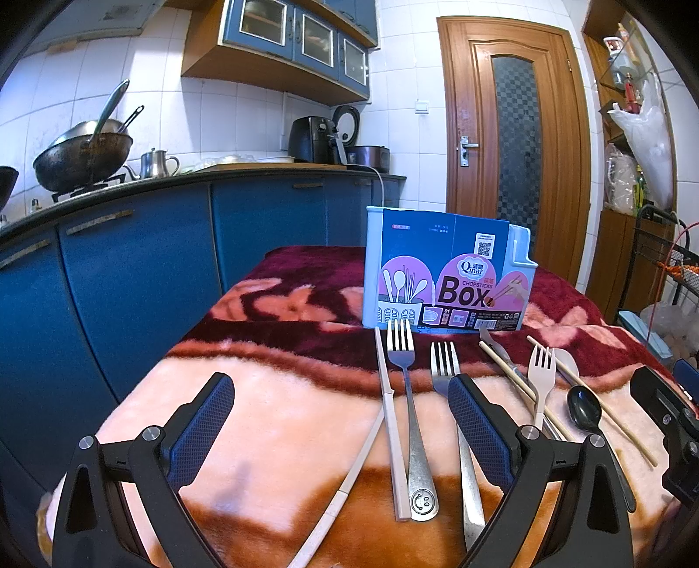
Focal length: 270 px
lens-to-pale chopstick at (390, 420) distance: 0.154 metres
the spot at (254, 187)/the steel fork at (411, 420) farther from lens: the spot at (254, 187)
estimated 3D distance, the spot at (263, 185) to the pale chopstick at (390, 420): 0.714 metres
